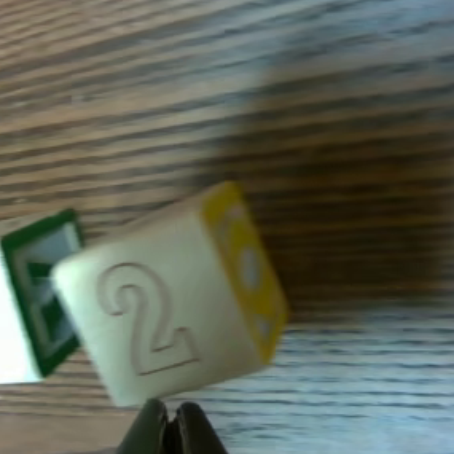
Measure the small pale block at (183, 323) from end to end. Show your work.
True span ≈ 3.0 cm
Opposite edges: (138, 219), (210, 383)
Span in the image = √((210 - 138)² + (383 - 219)²) = 179 px
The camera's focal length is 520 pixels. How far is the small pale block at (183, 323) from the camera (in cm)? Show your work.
Depth = focal length × true span / span in the image = 520 × 3.0 / 179 = 8.7 cm
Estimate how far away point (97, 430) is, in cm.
13.8
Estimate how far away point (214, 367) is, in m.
0.087
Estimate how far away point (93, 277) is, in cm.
8.8
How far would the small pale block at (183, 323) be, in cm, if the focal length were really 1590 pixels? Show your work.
Depth = focal length × true span / span in the image = 1590 × 3.0 / 179 = 26.6 cm
